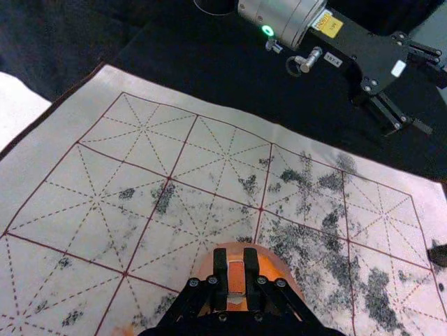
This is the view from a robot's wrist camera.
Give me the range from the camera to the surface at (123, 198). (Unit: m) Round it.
About 0.25 m

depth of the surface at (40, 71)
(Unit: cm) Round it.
About 89 cm

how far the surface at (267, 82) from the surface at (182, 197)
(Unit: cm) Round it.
About 25 cm

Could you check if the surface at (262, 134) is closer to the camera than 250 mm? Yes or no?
No

